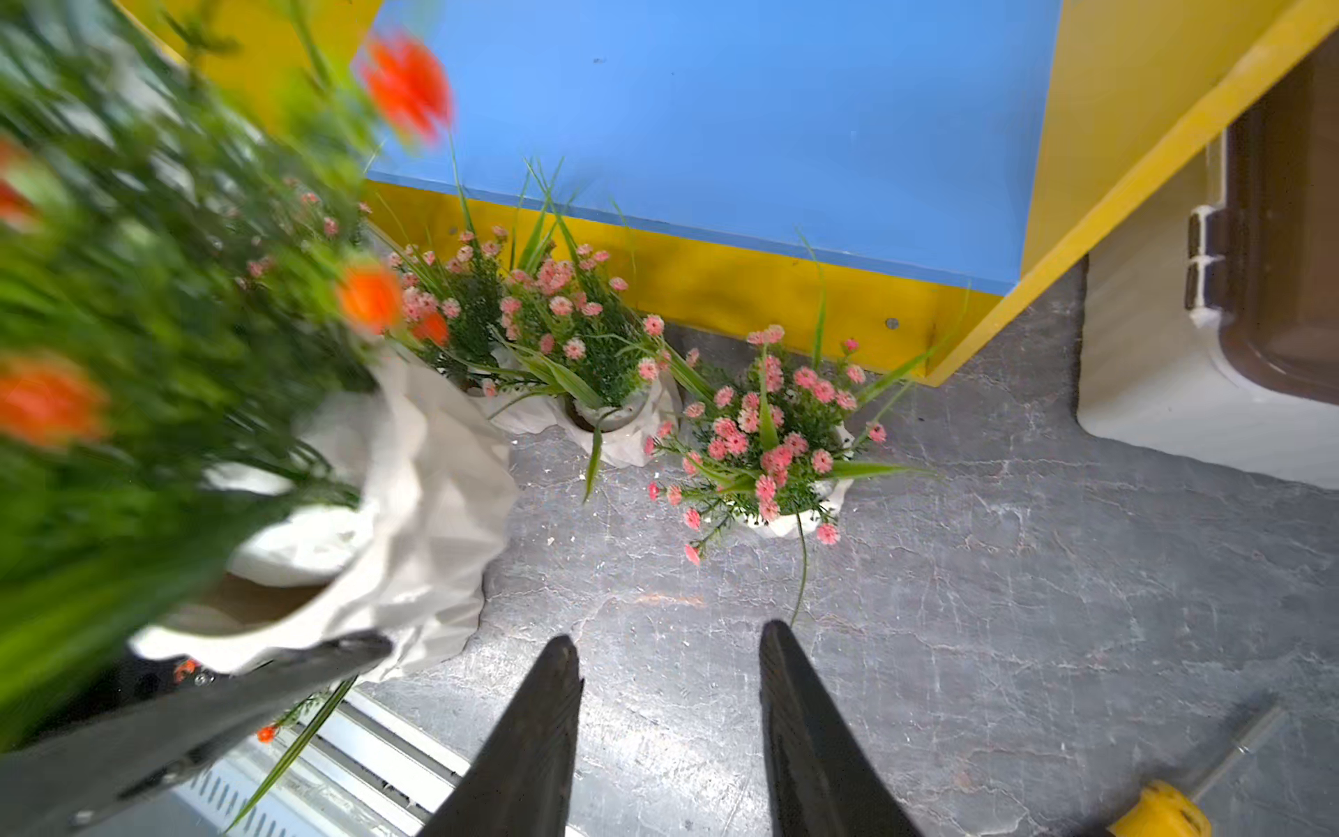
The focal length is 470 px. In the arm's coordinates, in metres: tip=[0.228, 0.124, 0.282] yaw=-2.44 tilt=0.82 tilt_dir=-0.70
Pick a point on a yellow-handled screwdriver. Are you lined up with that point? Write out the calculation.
Yellow-handled screwdriver: at (1174, 812)
Going straight down, the gripper lands at: (727, 608)
Error right in the picture ≈ 0.240 m
Error up in the picture ≈ -0.093 m
Picture right, in the arm's axes = (cos(yaw), sin(yaw)) = (cos(-2.44), sin(-2.44)) = (-0.764, -0.645)
Picture up, in the arm's axes = (-sin(yaw), cos(yaw)) = (0.645, -0.764)
Move = error right · picture right + error up · picture up = 0.240 · (-0.764, -0.645) + (-0.093) · (0.645, -0.764) = (-0.243, -0.084) m
New position = tip + move = (0.228, 0.124) + (-0.243, -0.084) = (-0.015, 0.040) m
Length of the move = √((-0.243)² + (-0.084)²) = 0.257 m
Lined up (within 0.02 m)? 0.257 ≥ 0.02, so no
